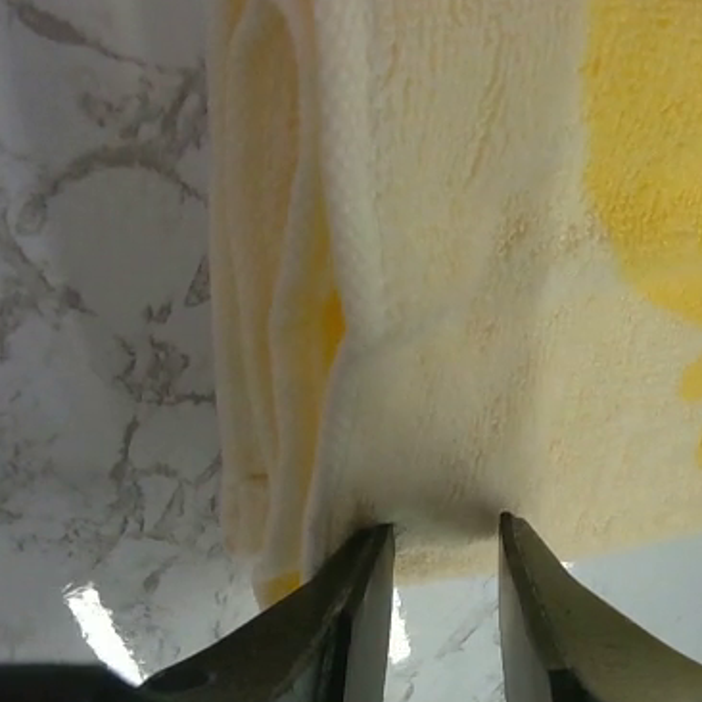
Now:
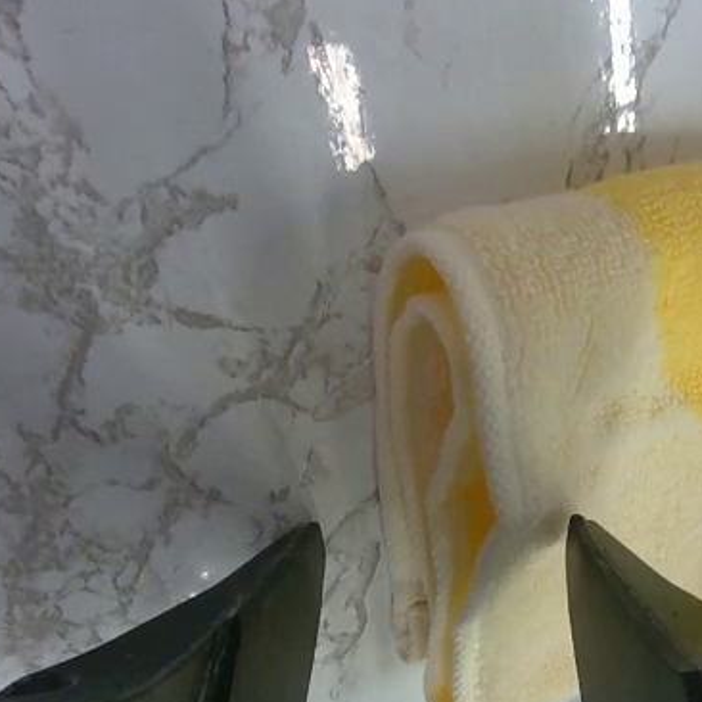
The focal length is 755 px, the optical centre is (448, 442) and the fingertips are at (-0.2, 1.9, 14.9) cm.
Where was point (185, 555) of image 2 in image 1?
[28, 379]
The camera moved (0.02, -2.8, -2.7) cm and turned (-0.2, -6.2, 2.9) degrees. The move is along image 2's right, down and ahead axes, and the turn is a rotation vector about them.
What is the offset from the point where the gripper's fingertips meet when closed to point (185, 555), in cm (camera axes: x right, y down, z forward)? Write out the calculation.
Same point in image 1: (28, 379)
Lens distortion: small
Without the rotation = (28, 379) rotated by (0.2, 6.2, -2.9) degrees = (127, 398)
Shift in y = 398 - 555 = -157 px
Pixels from centre = 398 - 442 = -44 px
Depth = (focal length * move down - pixels from centre * move ahead) / shift = (755 * (-2.8) - (-44) * (-2.7)) / (-157) = (-2114 - 118.8) / (-157) = -2232.8 / (-157) = 14.2 cm
Right of the camera = (x - centre x) * depth / focal length = (185 - 448) * 14.2 / 755 = -4.9 cm
Down from the camera = (y - centre y) * depth / focal length = (555 - 442) * 14.2 / 755 = 2.1 cm
From the fingertips = (right, down, depth) - fingertips = (-4.9, 2.1, 14.2) - (-0.2, 1.9, 14.9) = (-4.7, 0.2, -0.7) cm
Would the fingertips close on that exact spot? maybe
